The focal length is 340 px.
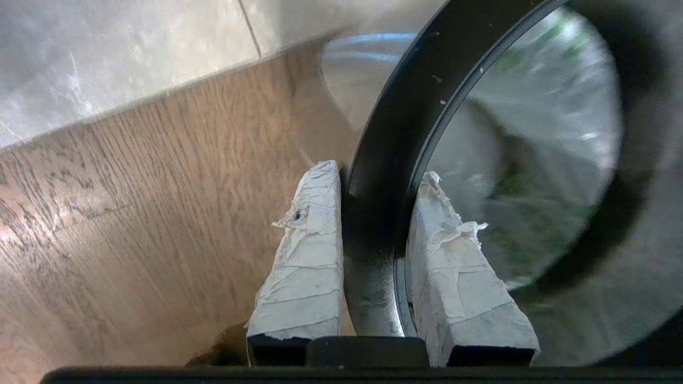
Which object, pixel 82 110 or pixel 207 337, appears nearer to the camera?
pixel 82 110

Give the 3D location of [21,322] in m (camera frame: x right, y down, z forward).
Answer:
(-0.531, 0.219, 0.564)

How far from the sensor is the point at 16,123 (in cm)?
48.4

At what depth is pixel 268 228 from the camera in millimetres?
551

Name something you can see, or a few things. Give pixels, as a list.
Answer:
- trash bag (533, 134)
- steel wall (347, 90)

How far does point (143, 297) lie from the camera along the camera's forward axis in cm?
56.9

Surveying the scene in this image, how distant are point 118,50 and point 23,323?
0.48 metres

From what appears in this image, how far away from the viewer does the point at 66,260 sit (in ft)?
1.77

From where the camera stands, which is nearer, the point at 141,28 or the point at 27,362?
the point at 141,28

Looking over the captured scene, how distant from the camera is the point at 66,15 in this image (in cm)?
45.4

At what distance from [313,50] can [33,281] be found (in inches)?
22.46

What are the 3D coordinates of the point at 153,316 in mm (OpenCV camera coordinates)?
(-322, 213, 579)

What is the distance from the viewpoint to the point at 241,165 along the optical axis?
20.53 inches

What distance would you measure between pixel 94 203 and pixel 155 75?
8.59 inches

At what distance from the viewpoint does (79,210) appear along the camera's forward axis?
1.711 feet

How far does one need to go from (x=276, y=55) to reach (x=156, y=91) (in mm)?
176

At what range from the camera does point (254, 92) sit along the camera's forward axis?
49.5 centimetres
